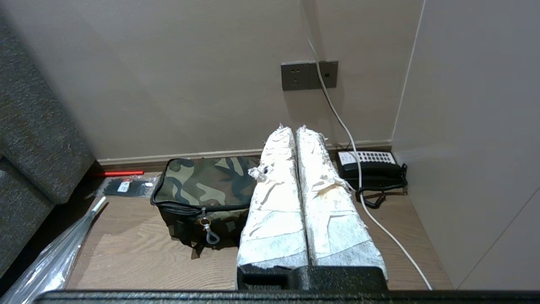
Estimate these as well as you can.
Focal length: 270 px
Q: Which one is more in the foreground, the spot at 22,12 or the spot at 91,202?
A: The spot at 22,12
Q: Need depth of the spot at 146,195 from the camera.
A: 1020mm
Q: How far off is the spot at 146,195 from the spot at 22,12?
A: 645mm
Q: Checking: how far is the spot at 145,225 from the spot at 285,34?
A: 760mm
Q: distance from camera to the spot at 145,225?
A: 918mm
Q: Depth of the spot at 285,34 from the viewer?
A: 776mm
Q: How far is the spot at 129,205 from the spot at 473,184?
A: 1047mm
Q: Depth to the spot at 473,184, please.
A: 586mm
